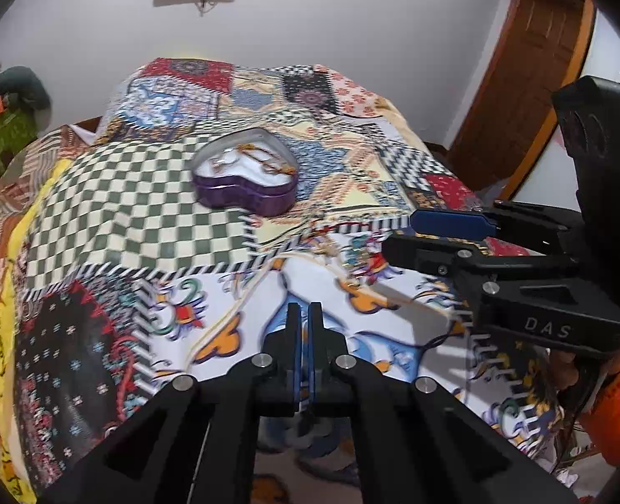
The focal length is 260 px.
Q: i need the depth for the patchwork quilt at column 140, row 210
I need it in mm.
A: Its depth is about 192 mm.
Q: what is the distance from camera to the purple heart-shaped tin at column 246, row 175 minus the distance to the spot at column 355, row 294
I need it in mm.
A: I'd say 52 mm.
Q: Are the camera and the spot at column 481, row 211 less than 80 mm apart?
A: no
Q: Please report the distance between the lens and the spot at column 144, row 392. I need it in mm.
A: 104 mm, roughly.
Q: How distant is the spot at column 481, row 211 from the purple heart-shaped tin at column 246, row 175, in mm?
A: Just about 184 mm.
Q: camera-to-spot at column 101, row 238 minus camera-to-spot at column 201, row 347, in mm?
A: Approximately 24 mm.
